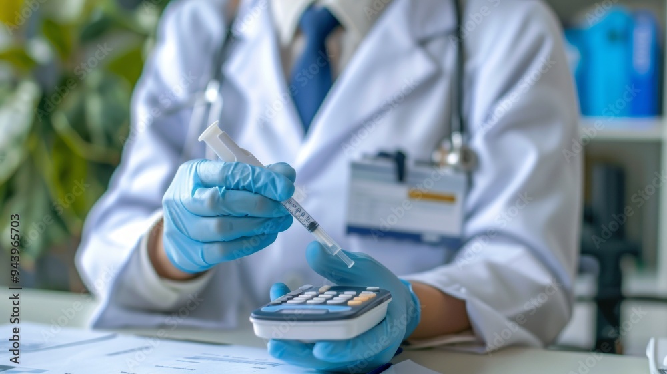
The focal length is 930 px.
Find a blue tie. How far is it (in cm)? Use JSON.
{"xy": [312, 63], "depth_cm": 92.2}
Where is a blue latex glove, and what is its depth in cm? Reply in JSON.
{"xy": [223, 212], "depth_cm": 66.5}
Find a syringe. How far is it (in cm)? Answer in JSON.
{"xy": [290, 204], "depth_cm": 65.9}
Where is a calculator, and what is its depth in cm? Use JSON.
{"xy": [321, 312], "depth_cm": 59.8}
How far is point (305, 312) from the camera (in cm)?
59.8
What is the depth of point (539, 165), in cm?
84.5
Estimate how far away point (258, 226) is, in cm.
67.1
